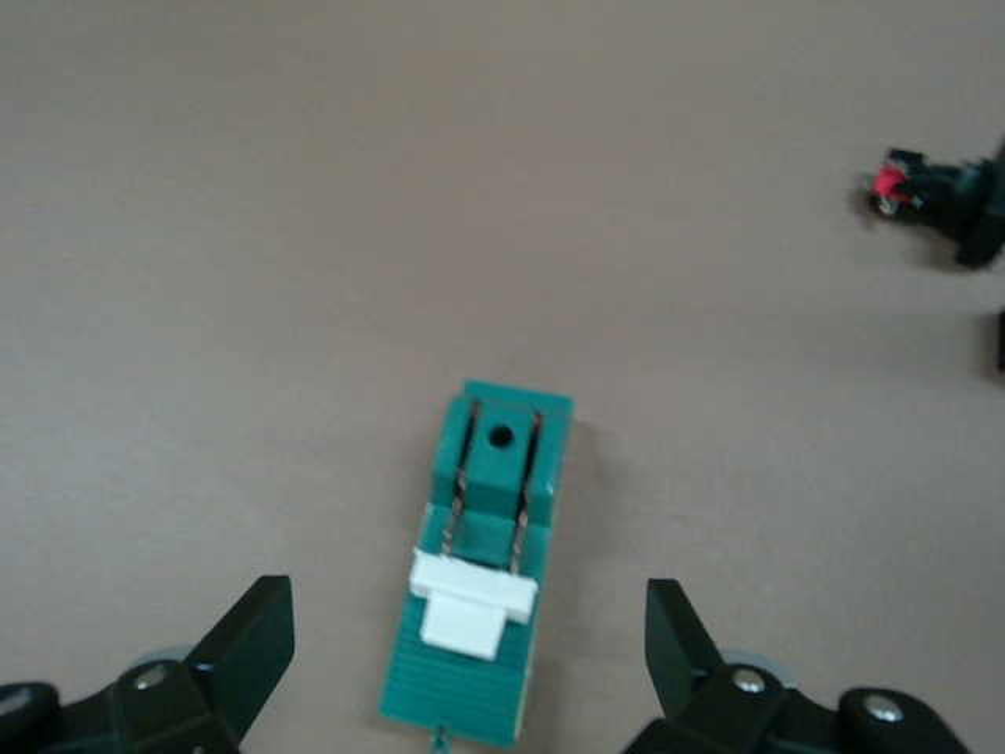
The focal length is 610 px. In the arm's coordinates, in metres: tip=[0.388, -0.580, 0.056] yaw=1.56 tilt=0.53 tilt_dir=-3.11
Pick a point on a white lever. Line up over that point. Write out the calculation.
White lever: pixel (468, 605)
Where the gripper would land: (475, 619)
Error right in the picture ≈ -0.002 m
Error up in the picture ≈ 0.004 m
Picture right, in the arm's axes = (cos(yaw), sin(yaw)) = (cos(1.56), sin(1.56)) = (0.011, 1.000)
Picture up, in the arm's axes = (-sin(yaw), cos(yaw)) = (-1.000, 0.011)
Move = error right · picture right + error up · picture up = -0.002 · (0.011, 1.000) + 0.004 · (-1.000, 0.011) = (-0.004, -0.002) m
New position = tip + move = (0.388, -0.580) + (-0.004, -0.002) = (0.384, -0.582) m
Length of the move = √((-0.004)² + (-0.002)²) = 0.004 m
Already lined up (within 0.02 m)? 0.004 < 0.02, so yes
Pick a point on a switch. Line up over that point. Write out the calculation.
Switch: pixel (500, 472)
Where the gripper would land: (475, 619)
Error right in the picture ≈ 0.008 m
Error up in the picture ≈ 0.045 m
Picture right, in the arm's axes = (cos(yaw), sin(yaw)) = (cos(1.56), sin(1.56)) = (0.011, 1.000)
Picture up, in the arm's axes = (-sin(yaw), cos(yaw)) = (-1.000, 0.011)
Move = error right · picture right + error up · picture up = 0.008 · (0.011, 1.000) + 0.045 · (-1.000, 0.011) = (-0.045, 0.008) m
New position = tip + move = (0.388, -0.580) + (-0.045, 0.008) = (0.343, -0.572) m
Length of the move = √((-0.045)² + 0.008²) = 0.046 m
Already lined up (within 0.02 m)? 0.046 ≥ 0.02, so no
